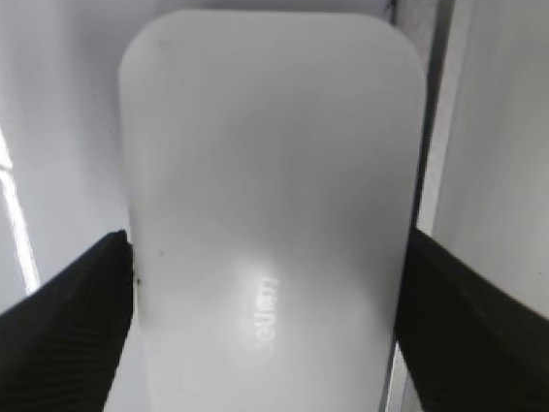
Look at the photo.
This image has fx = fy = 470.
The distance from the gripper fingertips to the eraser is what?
~2 cm.
